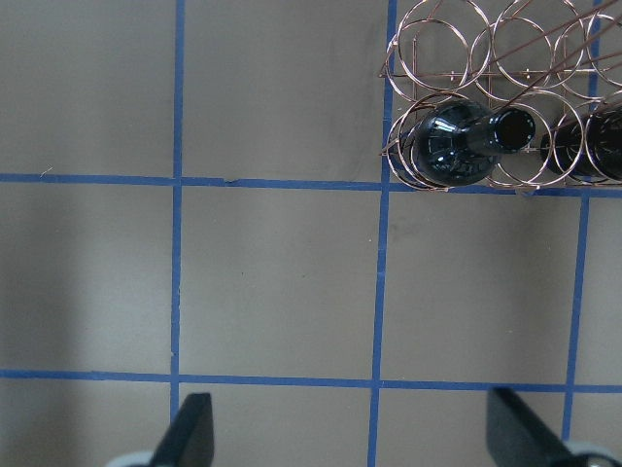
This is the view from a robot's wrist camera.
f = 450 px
how much do we shift the wrist sideways to center the fingers on the wine bottle seen at 466,143
Answer:
right 10.1 centimetres
Vertical offset of the wine bottle seen at 466,143 w.r.t. gripper axis, gripper frame.
Answer:
up 10.9 centimetres
gripper pushed 40 centimetres where it points... still short of the wine bottle seen at 466,143? Reply YES or NO.
Answer:
NO
